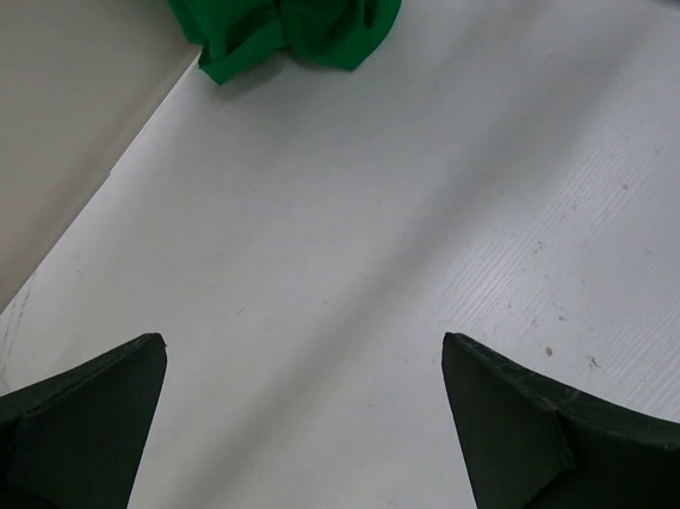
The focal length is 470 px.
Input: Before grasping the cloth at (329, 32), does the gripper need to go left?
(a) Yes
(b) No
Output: b
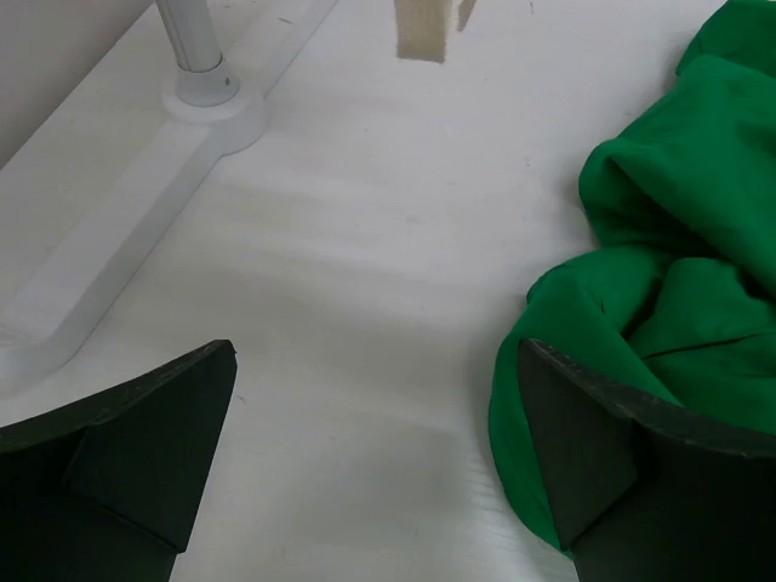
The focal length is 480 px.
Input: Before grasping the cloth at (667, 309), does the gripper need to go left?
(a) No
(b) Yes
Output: a
